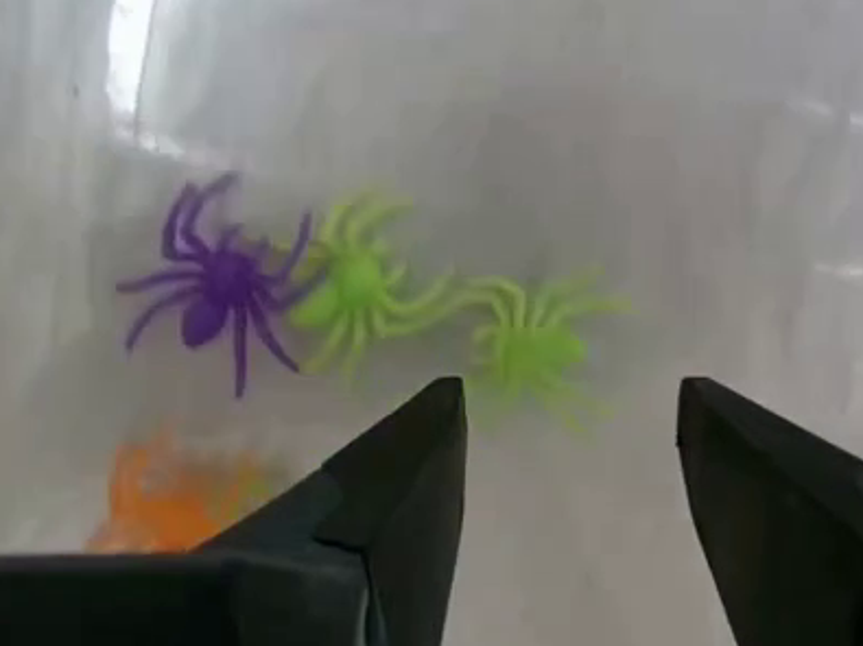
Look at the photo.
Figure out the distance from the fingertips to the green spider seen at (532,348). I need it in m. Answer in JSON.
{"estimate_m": 0.014}
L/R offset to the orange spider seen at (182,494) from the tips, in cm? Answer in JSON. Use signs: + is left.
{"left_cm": 6.0}
